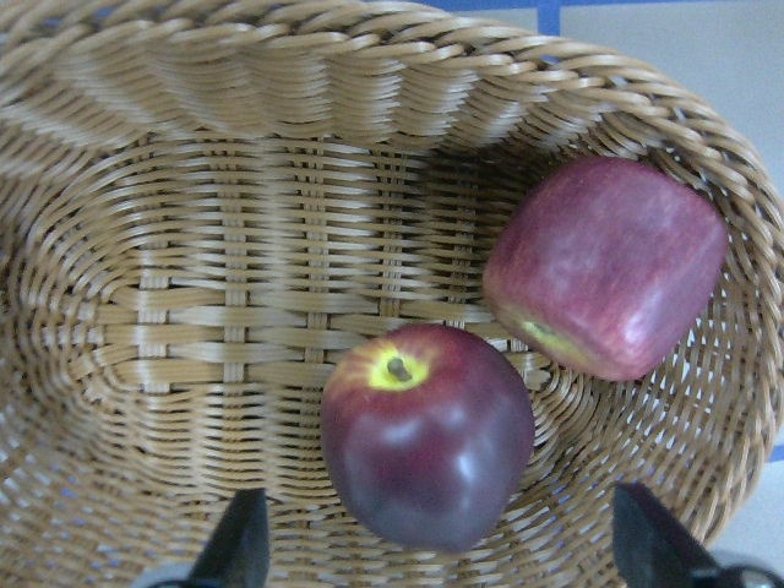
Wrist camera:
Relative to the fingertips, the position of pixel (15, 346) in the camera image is higher.
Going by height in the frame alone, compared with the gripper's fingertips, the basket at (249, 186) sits higher.
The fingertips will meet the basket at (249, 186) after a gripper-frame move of 7.1 cm left, 9.4 cm up and 7.7 cm forward.
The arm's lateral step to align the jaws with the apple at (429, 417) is 0.1 cm left.
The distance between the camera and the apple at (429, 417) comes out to 18.3 cm.
